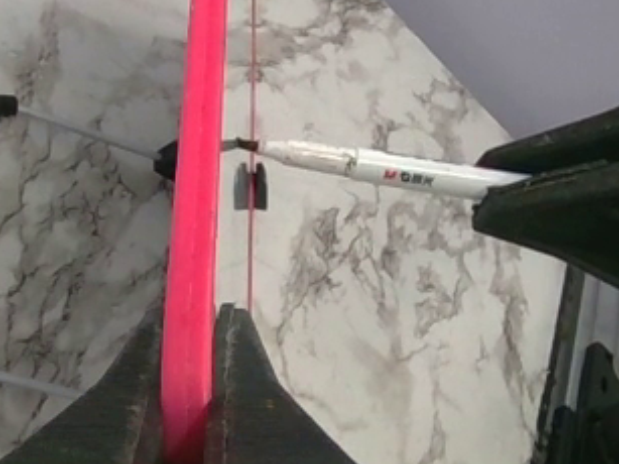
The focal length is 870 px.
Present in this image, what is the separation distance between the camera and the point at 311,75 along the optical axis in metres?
0.66

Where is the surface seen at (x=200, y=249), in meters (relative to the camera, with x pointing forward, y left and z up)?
(0.110, 0.014, -0.002)

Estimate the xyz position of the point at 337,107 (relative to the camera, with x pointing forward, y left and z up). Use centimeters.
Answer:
(66.4, -2.0, 9.4)

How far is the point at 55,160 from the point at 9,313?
0.10 m

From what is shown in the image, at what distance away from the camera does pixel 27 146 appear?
0.44 m

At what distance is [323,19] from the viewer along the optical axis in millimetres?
718

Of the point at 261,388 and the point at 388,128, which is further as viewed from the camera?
the point at 388,128

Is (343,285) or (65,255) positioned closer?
(65,255)

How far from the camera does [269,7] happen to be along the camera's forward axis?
0.67 metres

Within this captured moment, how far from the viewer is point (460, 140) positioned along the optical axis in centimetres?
77.0

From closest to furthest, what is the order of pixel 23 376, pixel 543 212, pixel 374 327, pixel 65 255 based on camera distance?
pixel 543 212 → pixel 23 376 → pixel 65 255 → pixel 374 327

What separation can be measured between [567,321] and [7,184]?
476 millimetres

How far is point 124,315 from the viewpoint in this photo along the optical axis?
1.399ft

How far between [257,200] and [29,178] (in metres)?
0.15

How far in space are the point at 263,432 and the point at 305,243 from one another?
46.0 centimetres

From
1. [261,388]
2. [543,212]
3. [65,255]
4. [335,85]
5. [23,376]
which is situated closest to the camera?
[261,388]

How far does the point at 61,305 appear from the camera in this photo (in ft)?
1.33

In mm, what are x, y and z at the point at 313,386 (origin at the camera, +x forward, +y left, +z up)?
(492, -1, -86)

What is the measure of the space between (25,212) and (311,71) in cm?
30.4

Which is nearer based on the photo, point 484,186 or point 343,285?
point 484,186

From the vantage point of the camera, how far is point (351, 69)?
2.318 feet

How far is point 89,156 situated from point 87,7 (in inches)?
4.59

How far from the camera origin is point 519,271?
0.72 m
